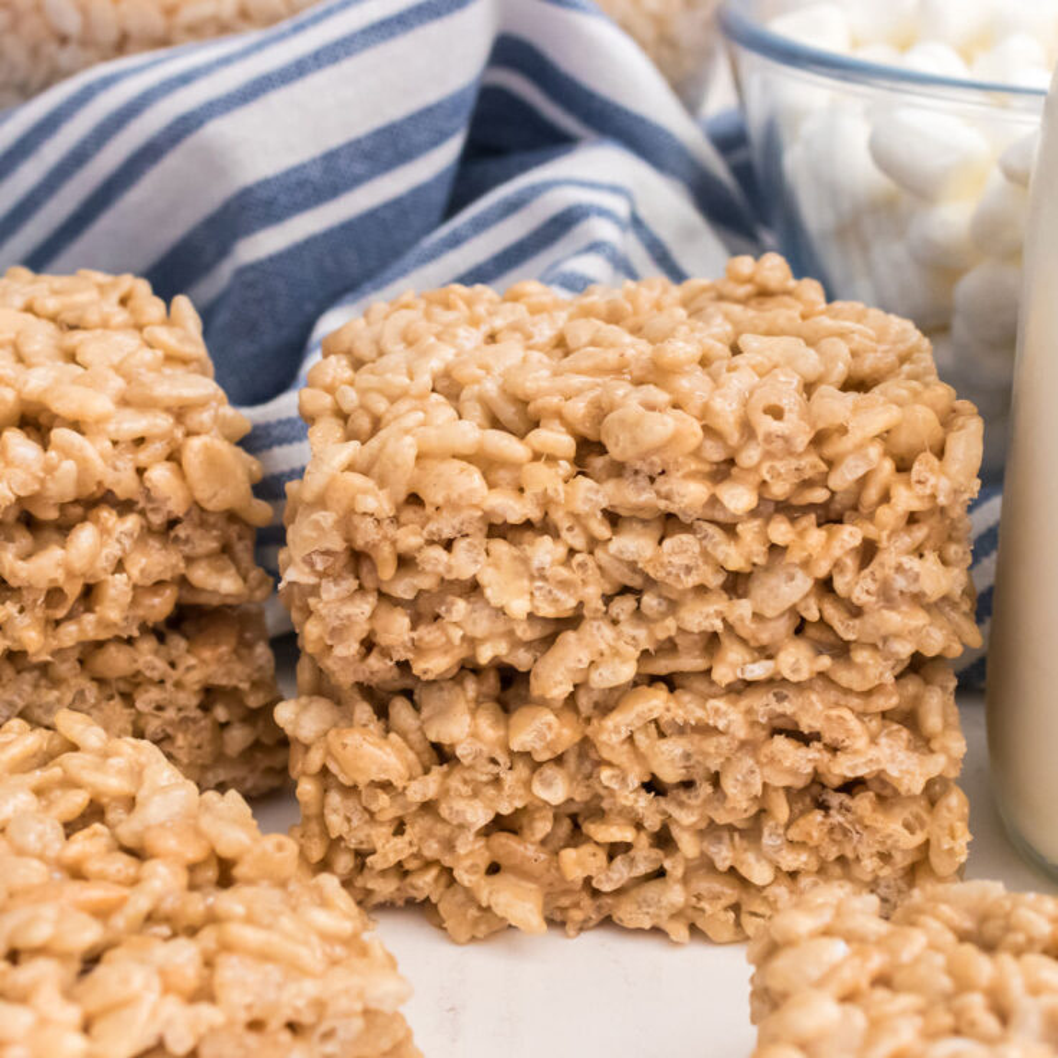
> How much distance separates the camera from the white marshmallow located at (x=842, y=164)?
Roughly 25.0cm
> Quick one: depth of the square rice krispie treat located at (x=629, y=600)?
Roughly 20.5cm
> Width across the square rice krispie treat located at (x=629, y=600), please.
Roughly 5.6cm
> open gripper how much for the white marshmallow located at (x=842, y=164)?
Roughly 1.1cm
